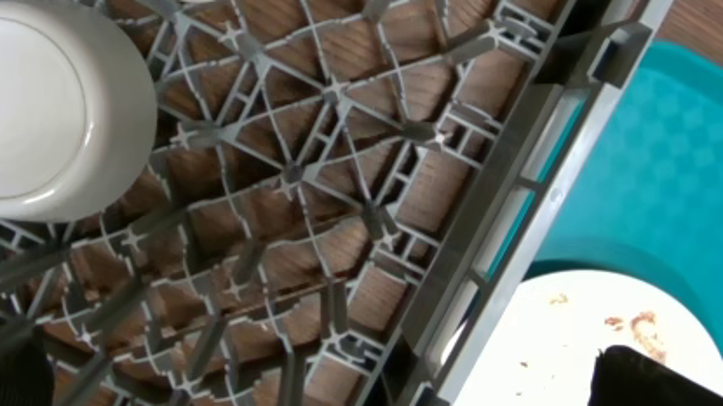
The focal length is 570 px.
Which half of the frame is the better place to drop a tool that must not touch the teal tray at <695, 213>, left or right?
left
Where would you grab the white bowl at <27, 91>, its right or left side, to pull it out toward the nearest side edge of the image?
left
